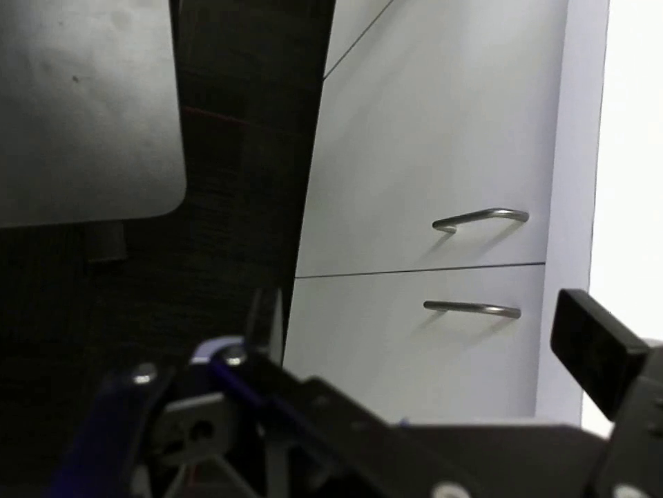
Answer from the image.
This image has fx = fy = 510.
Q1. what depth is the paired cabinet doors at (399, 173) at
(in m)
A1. 0.681 m

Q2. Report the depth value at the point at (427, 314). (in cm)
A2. 55.7 cm

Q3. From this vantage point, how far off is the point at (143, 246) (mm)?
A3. 1157 mm

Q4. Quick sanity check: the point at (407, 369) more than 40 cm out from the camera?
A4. yes

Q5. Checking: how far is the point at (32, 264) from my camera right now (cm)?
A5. 107.5 cm

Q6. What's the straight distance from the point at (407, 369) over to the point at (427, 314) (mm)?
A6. 72 mm

